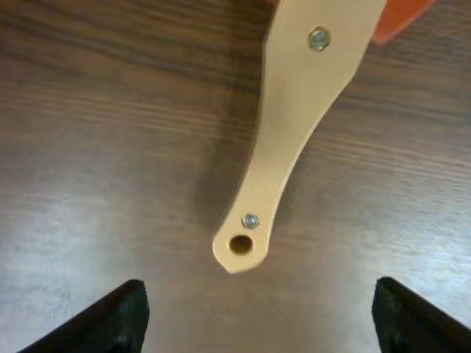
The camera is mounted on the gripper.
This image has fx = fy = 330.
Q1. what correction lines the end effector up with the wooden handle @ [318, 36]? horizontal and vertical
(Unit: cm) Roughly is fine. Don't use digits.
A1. right: two centimetres and up: seven centimetres

